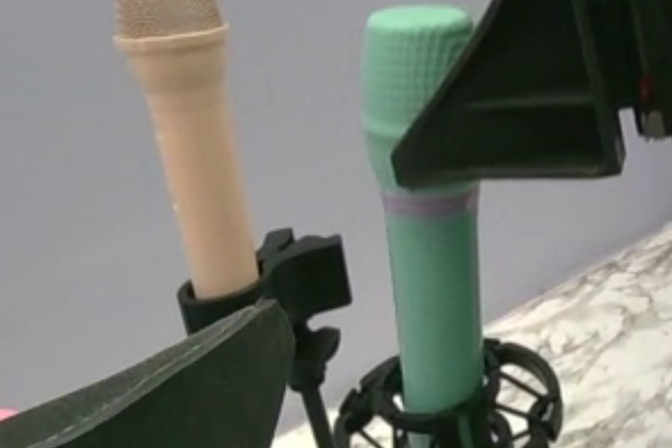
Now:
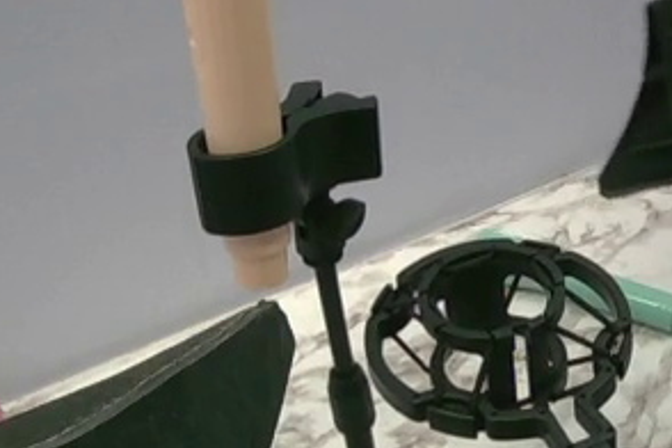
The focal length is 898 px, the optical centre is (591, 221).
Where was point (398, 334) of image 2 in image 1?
[364, 429]
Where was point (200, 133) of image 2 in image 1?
[187, 284]
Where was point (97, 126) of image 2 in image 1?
[101, 297]
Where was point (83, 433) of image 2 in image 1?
on the gripper
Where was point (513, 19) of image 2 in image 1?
hidden
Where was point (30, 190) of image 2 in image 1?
[44, 362]
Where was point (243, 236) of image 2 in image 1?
hidden
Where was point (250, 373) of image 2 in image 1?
on the gripper
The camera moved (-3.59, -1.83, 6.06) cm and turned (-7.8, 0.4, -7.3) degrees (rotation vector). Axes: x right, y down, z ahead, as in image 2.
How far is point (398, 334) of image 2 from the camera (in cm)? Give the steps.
In image 1: (364, 429)
Lens distortion: small
Corrected for the turn = (364, 429) rotated by (7.8, -0.4, 7.3) degrees = (345, 274)
Parallax in y = 274 - 334 = -60 px
Pixels from centre = 274 - 221 = 53 px
Depth = (focal length × move down - pixels from centre × move ahead) / parallax = (898 × (-1.83) - 53 × 6.06) / (-60) = (-1643.34 - 321.18) / (-60) = -1964.52 / (-60) = 32.7 cm
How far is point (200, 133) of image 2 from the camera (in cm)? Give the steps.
In image 1: (187, 284)
Lens distortion: small
Corrected for the turn = (187, 284) rotated by (7.8, -0.4, 7.3) degrees = (181, 109)
Parallax in y = 109 - 133 = -24 px
Pixels from centre = 109 - 221 = -112 px
Depth = (focal length × move down - pixels from centre × move ahead) / parallax = (898 × (-1.83) - (-112) × 6.06) / (-24) = (-1643.34 - (-678.72)) / (-24) = -964.62 / (-24) = 40.2 cm
